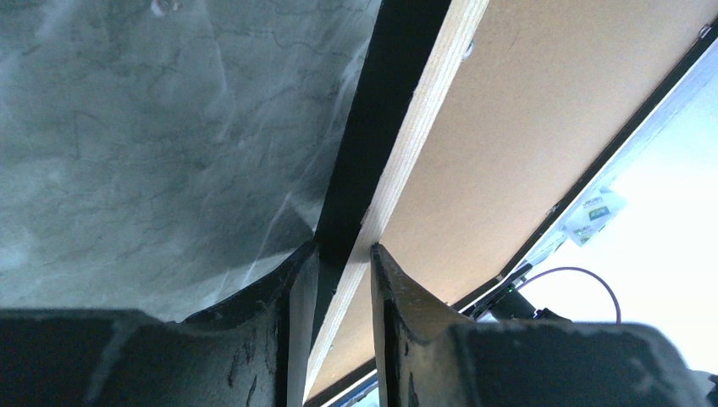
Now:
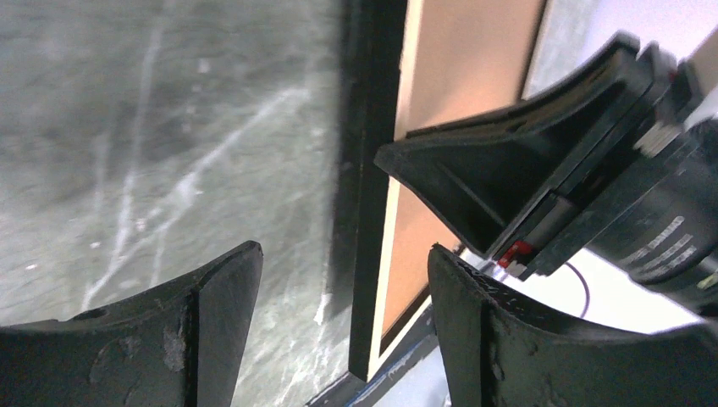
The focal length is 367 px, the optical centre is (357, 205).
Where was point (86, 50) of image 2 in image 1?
[211, 234]
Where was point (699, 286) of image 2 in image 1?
moved
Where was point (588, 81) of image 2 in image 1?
moved
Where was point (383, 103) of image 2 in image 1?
moved
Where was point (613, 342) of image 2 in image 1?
on the gripper
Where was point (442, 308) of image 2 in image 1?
on the gripper
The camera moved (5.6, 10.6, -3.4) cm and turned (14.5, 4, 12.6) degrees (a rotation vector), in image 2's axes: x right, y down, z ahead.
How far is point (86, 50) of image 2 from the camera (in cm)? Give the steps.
In image 1: (211, 234)
Lens distortion: small
Corrected for the turn = (211, 234) rotated by (-14.5, -4, -12.6) degrees = (191, 372)
Disparity in y = 372 - 50 = 322 px
Pixels from centre = 372 - 205 = 167 px
Depth = (focal length × move down - pixels from centre × move ahead) / disparity = (367 × 10.6 - 167 × (-3.4)) / 322 = (3890.2 - (-567.8)) / 322 = 4458 / 322 = 13.8 cm
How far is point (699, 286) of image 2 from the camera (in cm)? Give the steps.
In image 1: it moved, so can't triangulate
Estimated depth ≈ 14.1 cm
